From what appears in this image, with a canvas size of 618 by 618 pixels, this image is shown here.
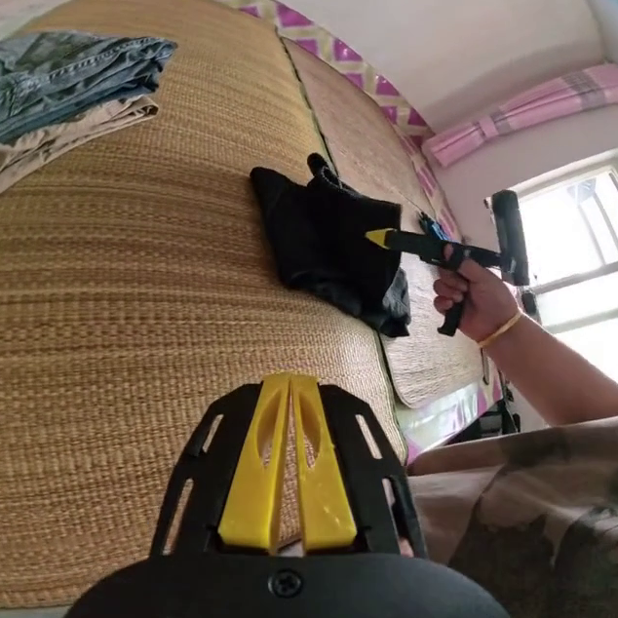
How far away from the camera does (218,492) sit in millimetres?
60

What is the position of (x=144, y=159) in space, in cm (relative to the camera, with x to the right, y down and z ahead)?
(-22.1, -22.3, 32.2)

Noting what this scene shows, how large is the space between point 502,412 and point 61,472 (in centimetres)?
190.3

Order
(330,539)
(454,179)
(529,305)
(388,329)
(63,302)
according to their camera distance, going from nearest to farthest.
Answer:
(330,539) < (63,302) < (388,329) < (529,305) < (454,179)

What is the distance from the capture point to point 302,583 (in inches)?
1.39

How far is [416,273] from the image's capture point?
33.01 inches

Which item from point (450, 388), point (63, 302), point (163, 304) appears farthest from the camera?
point (450, 388)

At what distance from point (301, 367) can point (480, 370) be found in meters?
1.100

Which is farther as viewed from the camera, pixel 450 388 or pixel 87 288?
pixel 450 388

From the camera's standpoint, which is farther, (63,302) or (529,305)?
(529,305)

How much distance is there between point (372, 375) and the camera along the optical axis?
488mm

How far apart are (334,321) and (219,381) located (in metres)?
0.232

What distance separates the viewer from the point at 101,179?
0.272 meters

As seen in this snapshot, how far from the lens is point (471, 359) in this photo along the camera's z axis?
1.039 m

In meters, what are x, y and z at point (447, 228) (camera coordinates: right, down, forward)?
(0.835, -0.520, 1.557)

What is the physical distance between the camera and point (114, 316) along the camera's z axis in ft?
0.776

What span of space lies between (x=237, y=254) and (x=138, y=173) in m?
0.181

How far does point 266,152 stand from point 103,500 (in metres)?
0.600

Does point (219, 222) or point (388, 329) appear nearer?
point (219, 222)

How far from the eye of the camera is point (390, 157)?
47.98 inches

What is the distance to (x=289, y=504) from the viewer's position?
0.261 m

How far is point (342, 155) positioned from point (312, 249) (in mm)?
520

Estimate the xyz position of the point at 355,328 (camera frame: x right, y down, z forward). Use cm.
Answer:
(8.4, 3.3, 49.6)
